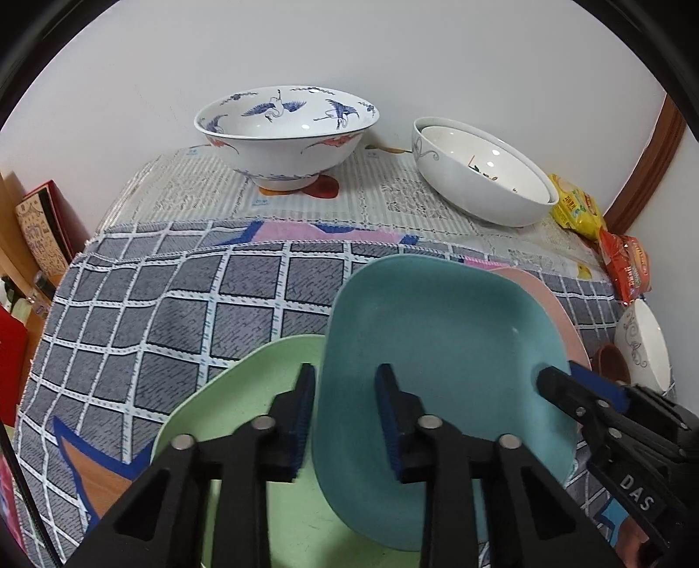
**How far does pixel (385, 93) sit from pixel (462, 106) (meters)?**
0.116 meters.

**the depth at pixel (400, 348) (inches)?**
5.3 inches.

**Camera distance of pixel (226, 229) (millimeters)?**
205 millimeters.

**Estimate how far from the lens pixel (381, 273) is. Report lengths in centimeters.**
13.5 centimeters.

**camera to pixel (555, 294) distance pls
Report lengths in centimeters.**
22.5 centimeters.

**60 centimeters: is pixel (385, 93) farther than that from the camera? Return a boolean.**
False

